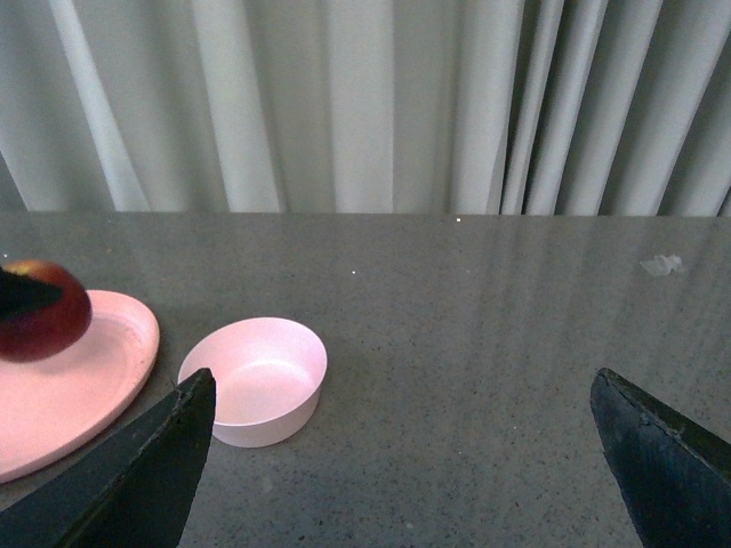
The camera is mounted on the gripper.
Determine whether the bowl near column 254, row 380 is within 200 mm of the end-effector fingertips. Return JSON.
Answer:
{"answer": false}
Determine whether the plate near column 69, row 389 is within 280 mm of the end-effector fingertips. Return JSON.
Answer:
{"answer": false}
